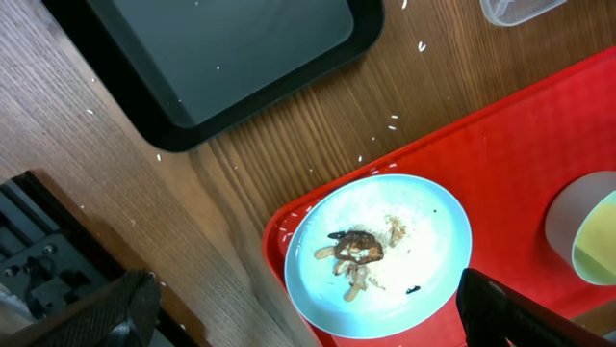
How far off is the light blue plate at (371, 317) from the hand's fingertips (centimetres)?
Roughly 27.6 centimetres.
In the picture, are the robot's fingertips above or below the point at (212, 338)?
Above.
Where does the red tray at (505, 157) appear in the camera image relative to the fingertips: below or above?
Above.
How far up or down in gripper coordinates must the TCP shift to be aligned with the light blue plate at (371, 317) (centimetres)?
21.3 centimetres down.
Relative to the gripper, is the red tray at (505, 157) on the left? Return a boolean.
False
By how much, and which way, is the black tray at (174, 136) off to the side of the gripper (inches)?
4.1 inches to the left.
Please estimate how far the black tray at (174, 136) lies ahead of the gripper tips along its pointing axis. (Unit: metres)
Roughly 0.160 metres.
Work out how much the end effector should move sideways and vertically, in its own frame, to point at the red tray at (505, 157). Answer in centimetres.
19.2 centimetres to the right, 4.6 centimetres down.
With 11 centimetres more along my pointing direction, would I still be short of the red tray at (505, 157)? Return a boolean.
True
